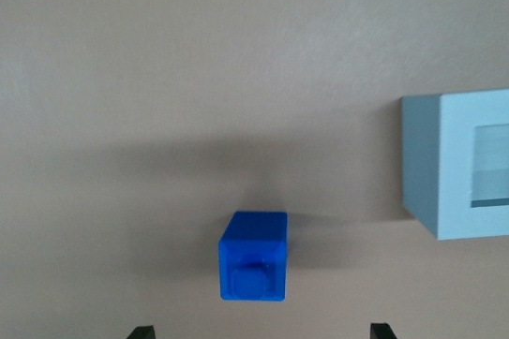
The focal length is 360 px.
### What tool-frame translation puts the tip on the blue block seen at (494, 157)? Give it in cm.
Shift 13.8 centimeters right, 6.9 centimeters up and 8.0 centimeters forward.

